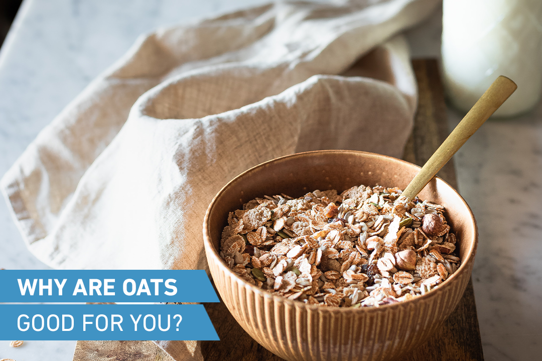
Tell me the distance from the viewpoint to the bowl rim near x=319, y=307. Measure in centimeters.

34.0

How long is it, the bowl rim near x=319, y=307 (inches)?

5.4

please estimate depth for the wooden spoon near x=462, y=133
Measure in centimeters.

41.6

